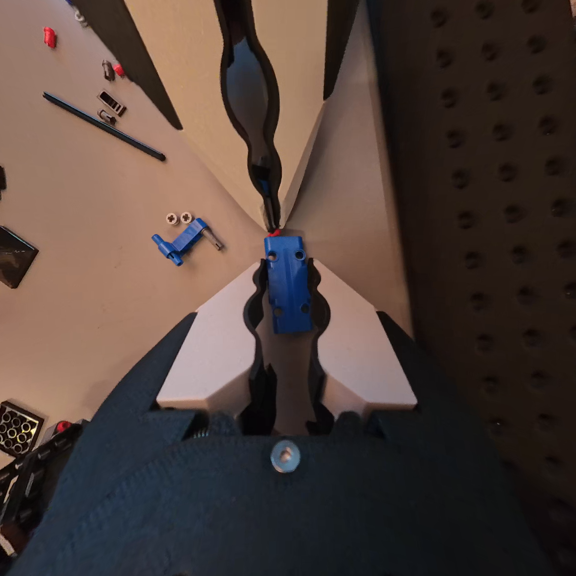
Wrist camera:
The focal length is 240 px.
Query: Need depth of the spot at (470, 319) from the camera. Use centimetres. Tell me briefly.
Result: Somewhere near 12.7 centimetres.
Query: What's the additional depth of the spot at (85, 59) compared with the spot at (424, 261)? Use centimetres. Tell me briefly.
Result: Approximately 2.8 centimetres.
Query: Farther one, the spot at (371, 279) or the spot at (190, 44)? Tell me briefly.
Result: Probably the spot at (371, 279).
Query: How far does the spot at (186, 205) lie from the point of view of this shot? Use centimetres. Tell me briefly.
Result: Roughly 15.9 centimetres from the viewpoint.
Query: Could you estimate how far the spot at (375, 174) is from the camera? Use centimetres. Tell me briefly.
Result: Maybe 14.9 centimetres.
